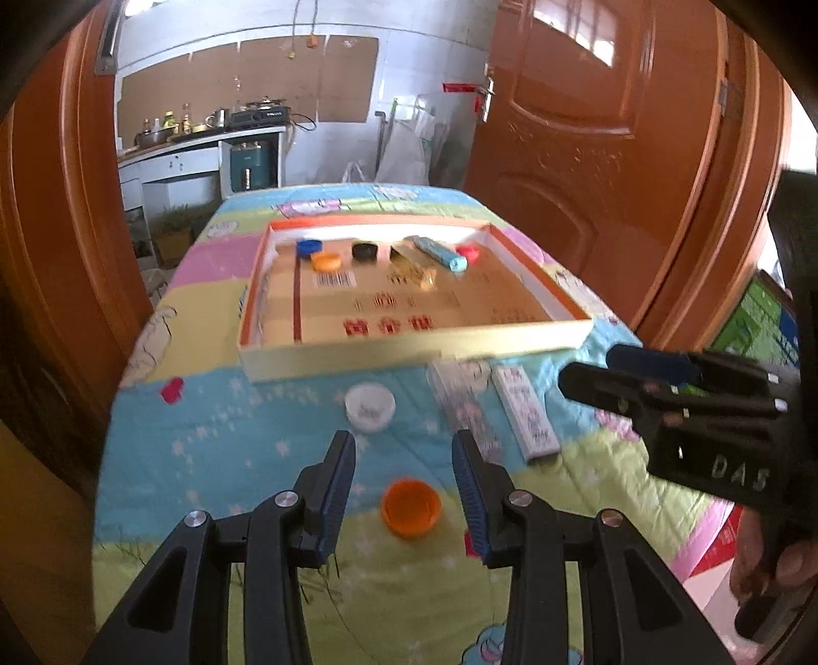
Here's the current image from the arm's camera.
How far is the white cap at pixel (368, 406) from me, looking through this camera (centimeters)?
about 19.2 cm
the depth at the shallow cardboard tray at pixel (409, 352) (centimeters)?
about 22.2 cm
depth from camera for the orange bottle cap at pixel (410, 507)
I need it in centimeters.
about 15.1 cm
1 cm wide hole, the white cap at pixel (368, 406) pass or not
no
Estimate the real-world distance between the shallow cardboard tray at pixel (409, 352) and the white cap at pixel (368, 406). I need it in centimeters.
about 5.2 cm
